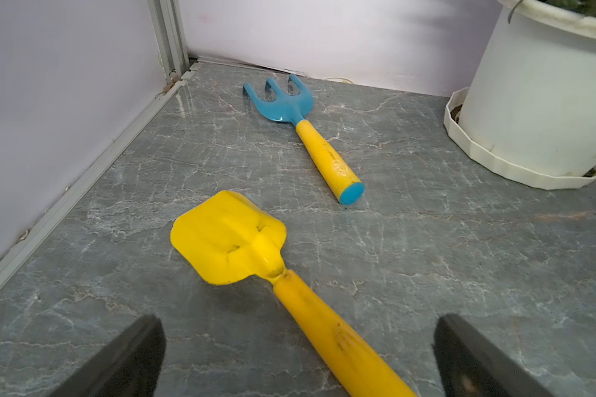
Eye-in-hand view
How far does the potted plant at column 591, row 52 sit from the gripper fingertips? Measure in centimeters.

27.3 cm

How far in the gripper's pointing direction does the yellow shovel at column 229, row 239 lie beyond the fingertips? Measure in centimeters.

9.5 cm

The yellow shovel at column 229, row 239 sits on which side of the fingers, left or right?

Left

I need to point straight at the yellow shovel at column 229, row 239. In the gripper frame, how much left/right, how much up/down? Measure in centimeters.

4.5 cm left, then 4.4 cm down

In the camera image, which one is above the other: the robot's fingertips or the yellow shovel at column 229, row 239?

The yellow shovel at column 229, row 239

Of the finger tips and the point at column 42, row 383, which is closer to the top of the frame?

The finger tips

